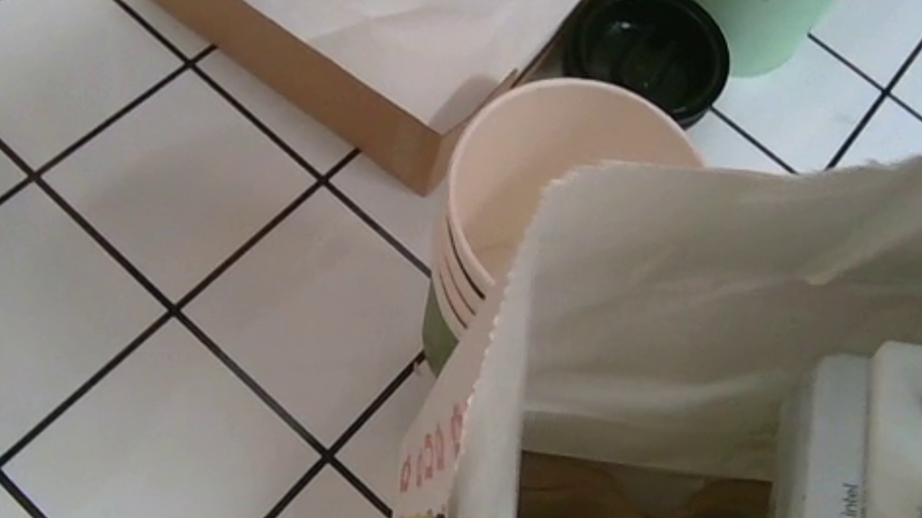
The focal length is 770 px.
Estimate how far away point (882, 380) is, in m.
0.137
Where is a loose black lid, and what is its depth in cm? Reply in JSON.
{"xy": [654, 41], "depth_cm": 44.3}
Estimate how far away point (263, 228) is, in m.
0.384
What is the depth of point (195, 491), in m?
0.333
